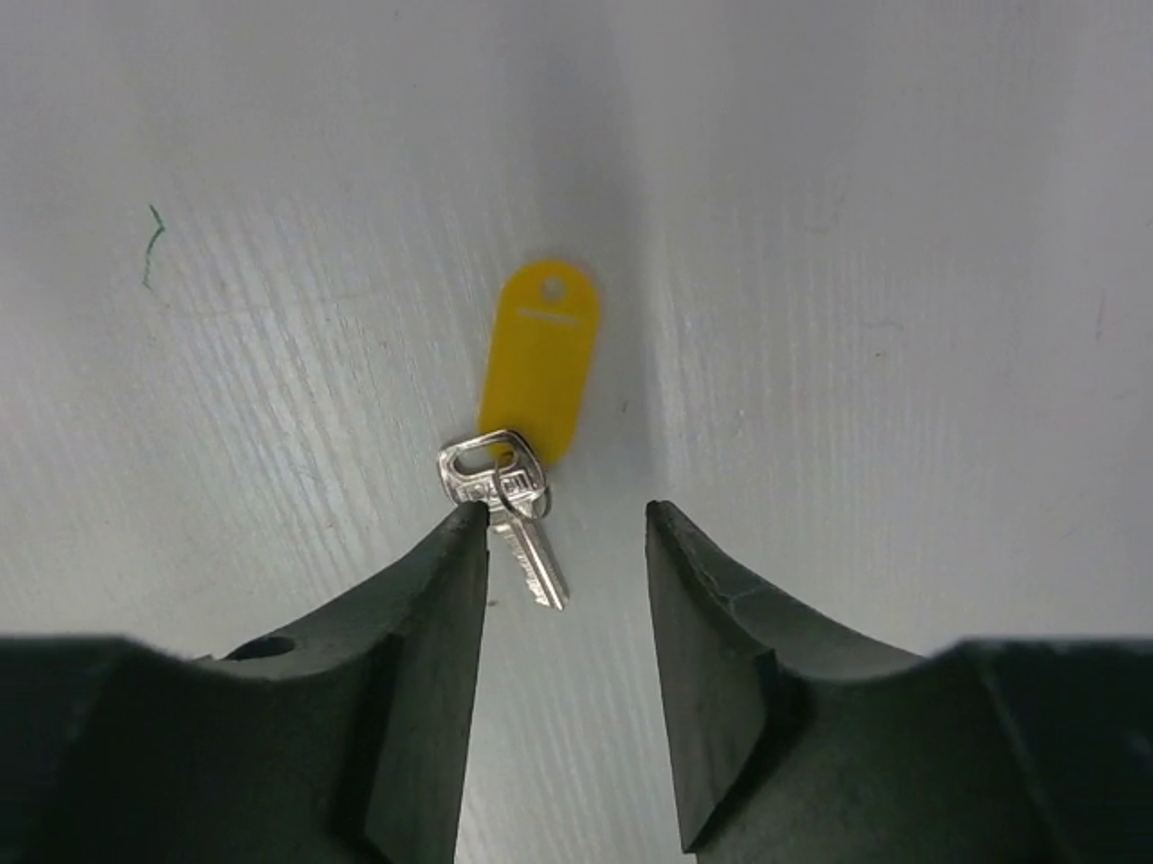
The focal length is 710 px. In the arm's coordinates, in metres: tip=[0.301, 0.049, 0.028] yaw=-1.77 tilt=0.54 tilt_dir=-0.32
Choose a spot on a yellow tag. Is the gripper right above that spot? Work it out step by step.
Yellow tag: at (546, 314)
Where the gripper would land: (562, 474)
Offset right in the picture ~ -0.004 m
Offset up in the picture ~ 0.039 m
Picture right, in the arm's axes = (cos(yaw), sin(yaw)) = (cos(-1.77), sin(-1.77)) = (-0.198, -0.980)
Picture up, in the arm's axes = (-sin(yaw), cos(yaw)) = (0.980, -0.198)
Move = offset right * picture right + offset up * picture up = -0.004 * (-0.198, -0.980) + 0.039 * (0.980, -0.198) = (0.039, -0.004) m
New position = tip + move = (0.301, 0.049) + (0.039, -0.004) = (0.340, 0.045) m
Distance to move = sqrt(0.039**2 + (-0.004)**2) = 0.039 m
Lined up (within 0.02 m)? 0.039 >= 0.02, so no
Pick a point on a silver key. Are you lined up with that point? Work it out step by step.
Silver key: at (514, 490)
Where the gripper would land: (562, 474)
Offset right in the picture ~ -0.012 m
Offset up in the picture ~ -0.003 m
Picture right, in the arm's axes = (cos(yaw), sin(yaw)) = (cos(-1.77), sin(-1.77)) = (-0.198, -0.980)
Picture up, in the arm's axes = (-sin(yaw), cos(yaw)) = (0.980, -0.198)
Move = offset right * picture right + offset up * picture up = -0.012 * (-0.198, -0.980) + (-0.003) * (0.980, -0.198) = (-0.001, 0.012) m
New position = tip + move = (0.301, 0.049) + (-0.001, 0.012) = (0.300, 0.061) m
Distance to move = sqrt((-0.001)**2 + 0.012**2) = 0.012 m
Lined up (within 0.02 m)? 0.012 < 0.02, so yes
